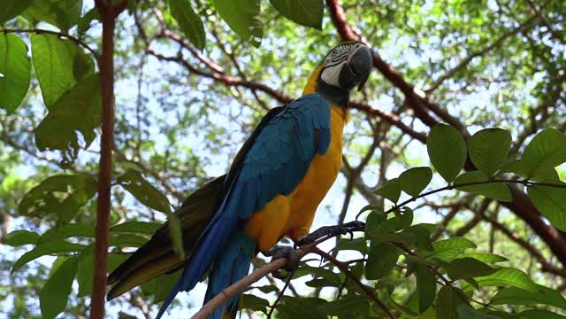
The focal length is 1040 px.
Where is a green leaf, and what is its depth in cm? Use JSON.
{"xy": [72, 119], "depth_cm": 126.9}
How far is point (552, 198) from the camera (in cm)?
154.6
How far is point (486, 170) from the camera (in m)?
1.54
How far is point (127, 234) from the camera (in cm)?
163.2
